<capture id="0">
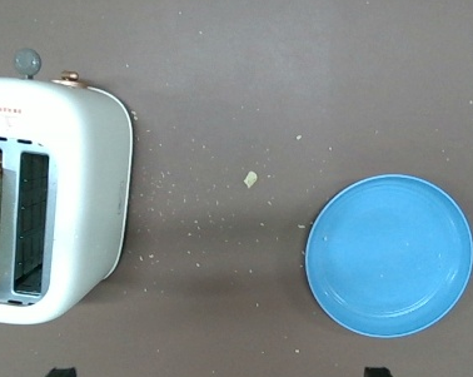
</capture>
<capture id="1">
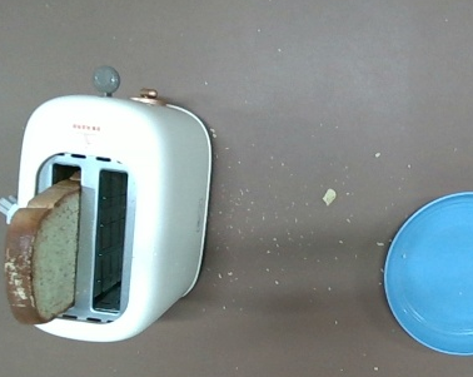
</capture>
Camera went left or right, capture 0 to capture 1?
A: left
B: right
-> A
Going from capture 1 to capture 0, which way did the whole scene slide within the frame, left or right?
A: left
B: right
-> A
